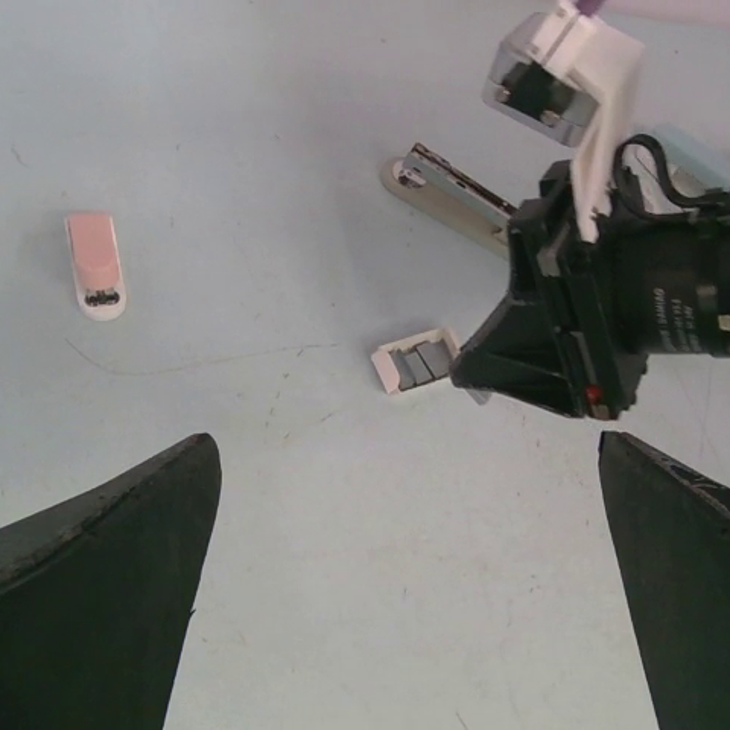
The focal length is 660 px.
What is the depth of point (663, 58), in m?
0.729
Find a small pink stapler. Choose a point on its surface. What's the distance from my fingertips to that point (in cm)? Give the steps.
Where the fingertips would meet: pixel (408, 445), depth ≈ 14.9 cm
Small pink stapler: pixel (92, 236), depth ≈ 38.0 cm
Ahead = object depth - fingertip depth = 38.0 - 14.9 = 23.1 cm
Right of the fingertips ≈ -18.8 cm
Down from the fingertips ≈ -9.4 cm
Total distance = √(ahead² + right² + down²) = √(23.1² + (-18.8)² + (-9.4)²) = 31.2 cm
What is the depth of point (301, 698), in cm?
34.6
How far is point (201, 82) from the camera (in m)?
0.503
